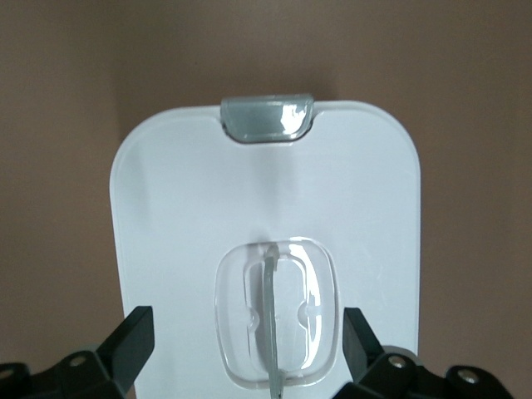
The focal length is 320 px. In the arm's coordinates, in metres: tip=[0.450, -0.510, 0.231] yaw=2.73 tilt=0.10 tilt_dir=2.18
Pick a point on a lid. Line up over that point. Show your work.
Lid: pixel (252, 233)
Going straight down, the gripper lands at: (245, 269)
Error right in the picture ~ 0.006 m
Error up in the picture ~ 0.028 m
Picture right, in the arm's axes = (cos(yaw), sin(yaw)) = (cos(2.73), sin(2.73)) = (-0.916, 0.400)
Picture up, in the arm's axes = (-sin(yaw), cos(yaw)) = (-0.400, -0.916)
Move = error right * picture right + error up * picture up = 0.006 * (-0.916, 0.400) + 0.028 * (-0.400, -0.916) = (-0.017, -0.023) m
Target = tip + move = (0.450, -0.510) + (-0.017, -0.023) = (0.433, -0.533) m
Distance to move = sqrt((-0.017)**2 + (-0.023)**2) = 0.029 m
Already lined up (within 0.02 m)? 0.029 >= 0.02, so no
